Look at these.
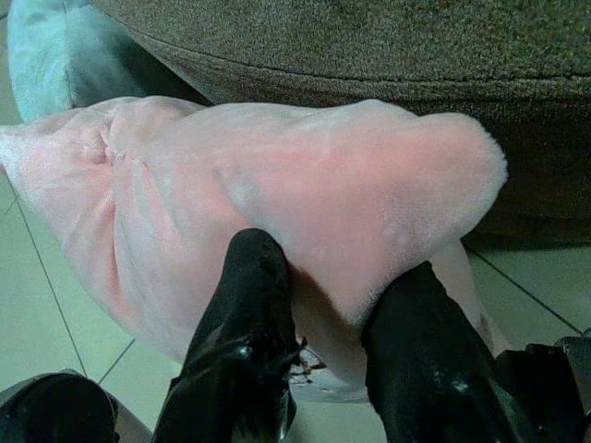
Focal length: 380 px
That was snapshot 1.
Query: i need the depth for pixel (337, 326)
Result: about 7.9 centimetres
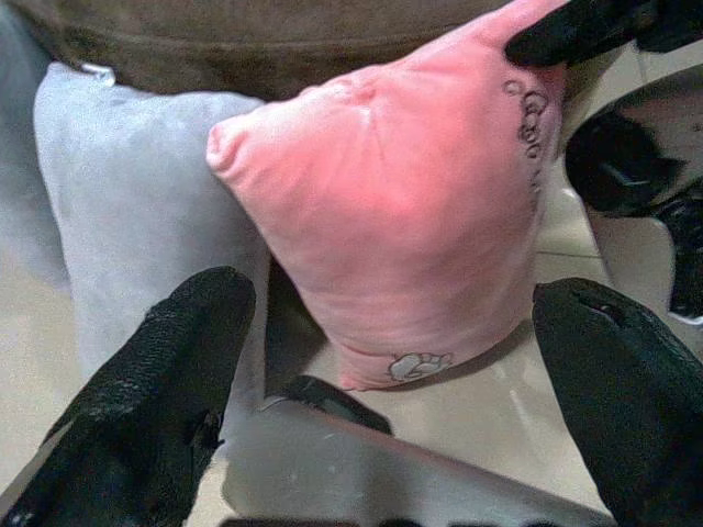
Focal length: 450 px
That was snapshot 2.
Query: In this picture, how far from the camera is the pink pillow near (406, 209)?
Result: about 33.4 centimetres
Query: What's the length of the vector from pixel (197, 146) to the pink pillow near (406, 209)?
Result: about 16.1 centimetres
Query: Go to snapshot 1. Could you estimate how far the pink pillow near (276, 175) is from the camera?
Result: about 8.3 centimetres
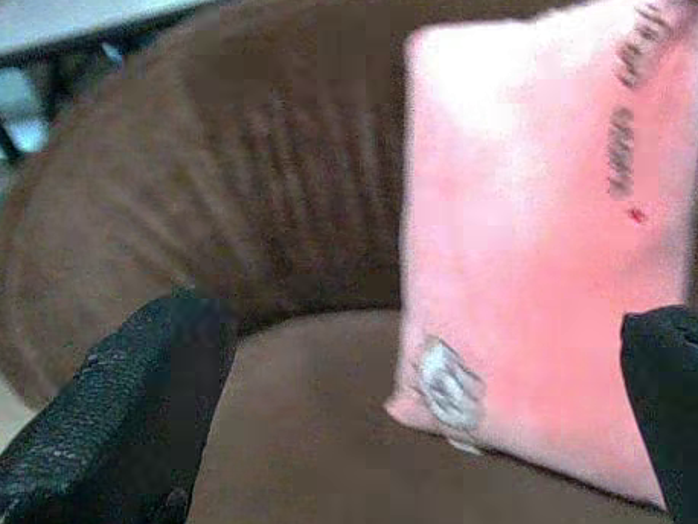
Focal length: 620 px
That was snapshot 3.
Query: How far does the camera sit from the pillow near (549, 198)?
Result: about 46.6 centimetres
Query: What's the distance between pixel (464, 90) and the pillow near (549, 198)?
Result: about 12.6 centimetres
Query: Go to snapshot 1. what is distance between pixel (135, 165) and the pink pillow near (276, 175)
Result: about 8.6 centimetres
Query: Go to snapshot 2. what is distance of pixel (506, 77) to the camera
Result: about 31.2 centimetres
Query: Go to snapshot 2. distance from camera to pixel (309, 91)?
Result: about 31.3 centimetres
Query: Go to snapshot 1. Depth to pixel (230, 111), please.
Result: about 13.0 centimetres
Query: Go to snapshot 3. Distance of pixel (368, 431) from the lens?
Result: about 61.4 centimetres
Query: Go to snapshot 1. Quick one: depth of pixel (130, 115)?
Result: about 18.2 centimetres
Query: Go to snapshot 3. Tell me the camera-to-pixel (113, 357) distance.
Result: about 7.8 centimetres
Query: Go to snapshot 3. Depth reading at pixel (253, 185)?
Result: about 71.0 centimetres
